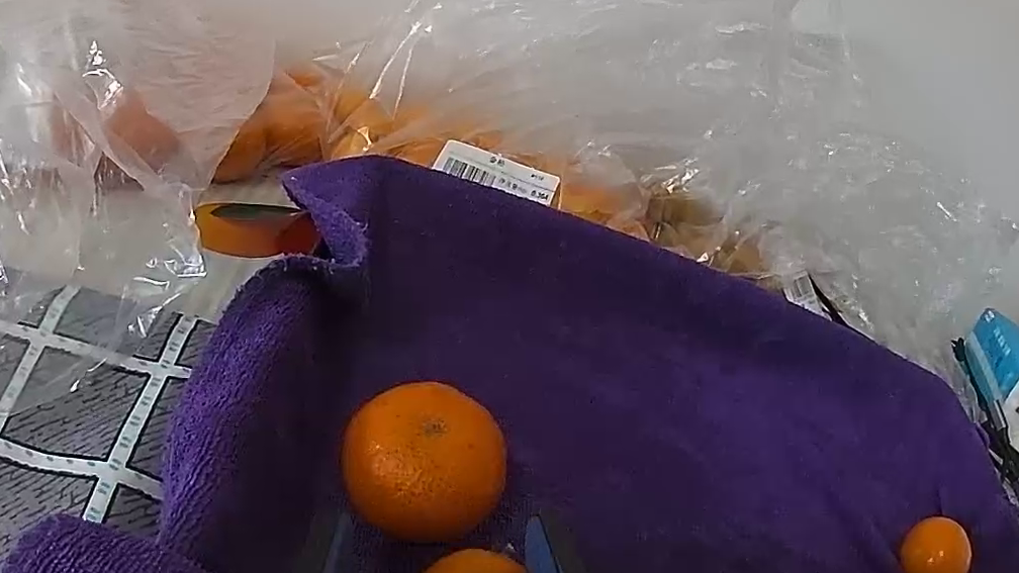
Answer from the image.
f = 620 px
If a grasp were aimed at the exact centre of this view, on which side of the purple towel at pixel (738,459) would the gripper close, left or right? left
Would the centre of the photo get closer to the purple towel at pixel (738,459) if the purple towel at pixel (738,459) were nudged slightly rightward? no
